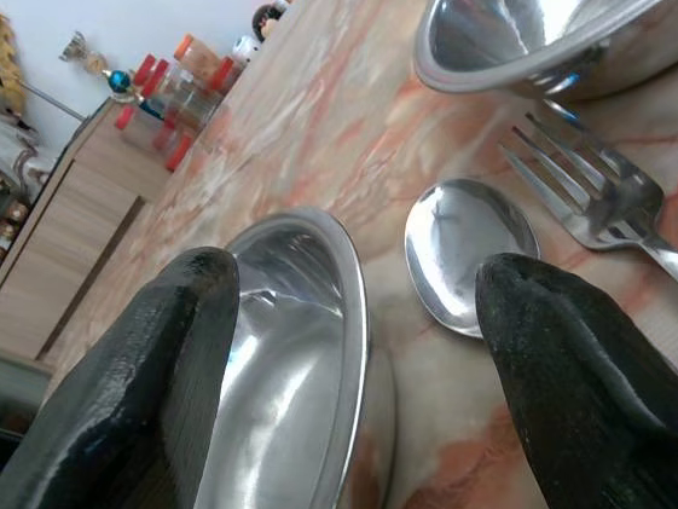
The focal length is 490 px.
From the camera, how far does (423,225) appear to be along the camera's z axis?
0.520ft

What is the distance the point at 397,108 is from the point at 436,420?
181 mm

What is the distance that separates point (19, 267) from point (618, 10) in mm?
1324

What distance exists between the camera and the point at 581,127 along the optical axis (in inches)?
5.64

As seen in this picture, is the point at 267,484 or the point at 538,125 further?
the point at 267,484

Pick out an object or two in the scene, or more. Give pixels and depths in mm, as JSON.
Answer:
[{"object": "steel fork", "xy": [601, 210], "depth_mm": 130}, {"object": "steel spoon", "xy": [468, 254], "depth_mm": 143}]

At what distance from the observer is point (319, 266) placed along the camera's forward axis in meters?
0.170

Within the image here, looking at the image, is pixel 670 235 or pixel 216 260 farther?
pixel 670 235

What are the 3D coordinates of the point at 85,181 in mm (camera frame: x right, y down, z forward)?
(-577, -165, 1076)

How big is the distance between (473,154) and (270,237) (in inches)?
3.40

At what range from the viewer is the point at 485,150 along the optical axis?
18.5cm

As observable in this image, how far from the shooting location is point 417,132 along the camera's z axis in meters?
0.236

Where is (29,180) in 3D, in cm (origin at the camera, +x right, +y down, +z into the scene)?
(-85.3, -20.4, 129.9)

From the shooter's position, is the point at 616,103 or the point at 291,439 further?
the point at 291,439

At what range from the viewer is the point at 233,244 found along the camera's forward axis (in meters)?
0.208

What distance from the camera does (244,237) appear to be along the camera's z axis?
203mm

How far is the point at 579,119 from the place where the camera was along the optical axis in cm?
14.7
